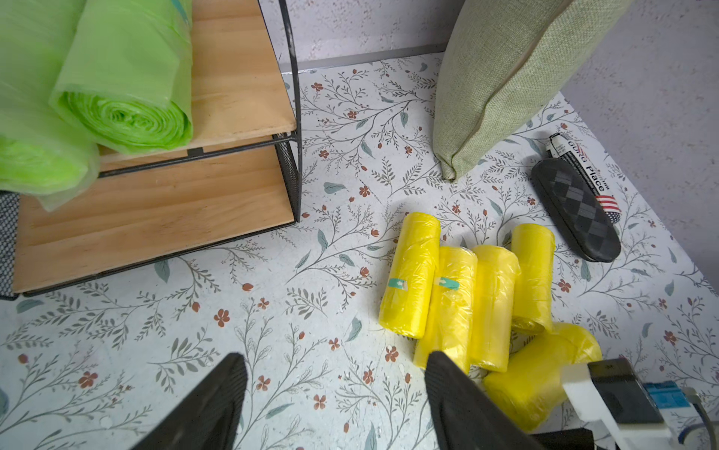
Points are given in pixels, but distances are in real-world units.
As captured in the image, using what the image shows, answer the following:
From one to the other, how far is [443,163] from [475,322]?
0.708 ft

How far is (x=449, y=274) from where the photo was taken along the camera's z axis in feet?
0.948

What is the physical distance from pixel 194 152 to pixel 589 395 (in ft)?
1.087

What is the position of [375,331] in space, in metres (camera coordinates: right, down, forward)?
(0.039, 0.119, 0.295)

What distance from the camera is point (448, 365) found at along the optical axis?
0.281 feet

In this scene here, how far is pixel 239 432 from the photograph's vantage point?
0.798ft

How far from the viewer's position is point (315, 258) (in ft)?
1.029

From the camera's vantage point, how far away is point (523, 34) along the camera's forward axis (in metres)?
0.246

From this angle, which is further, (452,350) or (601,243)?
(601,243)

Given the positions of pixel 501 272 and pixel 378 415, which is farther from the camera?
pixel 501 272

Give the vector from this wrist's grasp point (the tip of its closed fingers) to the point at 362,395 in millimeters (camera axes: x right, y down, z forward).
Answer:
(22, 123, 175)

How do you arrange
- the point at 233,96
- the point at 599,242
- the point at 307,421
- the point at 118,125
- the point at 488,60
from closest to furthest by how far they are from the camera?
the point at 118,125 → the point at 233,96 → the point at 307,421 → the point at 488,60 → the point at 599,242

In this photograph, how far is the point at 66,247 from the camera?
263 mm

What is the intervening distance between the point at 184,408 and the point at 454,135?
15.16 inches

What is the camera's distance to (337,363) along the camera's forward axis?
277 millimetres

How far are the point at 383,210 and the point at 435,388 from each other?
0.272 m

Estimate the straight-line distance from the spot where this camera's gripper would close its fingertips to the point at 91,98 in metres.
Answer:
0.161

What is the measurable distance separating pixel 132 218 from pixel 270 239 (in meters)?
0.151

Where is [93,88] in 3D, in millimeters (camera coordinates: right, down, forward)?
(-110, -56, 111)

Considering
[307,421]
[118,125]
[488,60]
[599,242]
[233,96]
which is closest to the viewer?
[118,125]

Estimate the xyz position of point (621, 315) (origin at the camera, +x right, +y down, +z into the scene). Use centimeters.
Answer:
(39.8, 12.2, 35.7)

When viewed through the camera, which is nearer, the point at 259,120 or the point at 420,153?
the point at 259,120

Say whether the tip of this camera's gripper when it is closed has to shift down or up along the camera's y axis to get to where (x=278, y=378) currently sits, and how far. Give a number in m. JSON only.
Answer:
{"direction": "down", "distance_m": 0.102}

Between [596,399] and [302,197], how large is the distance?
327 millimetres

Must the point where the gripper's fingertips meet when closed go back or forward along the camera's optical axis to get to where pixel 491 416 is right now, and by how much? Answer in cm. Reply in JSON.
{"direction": "back", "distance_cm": 3.0}

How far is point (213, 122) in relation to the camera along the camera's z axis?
0.527ft

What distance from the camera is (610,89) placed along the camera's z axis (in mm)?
497
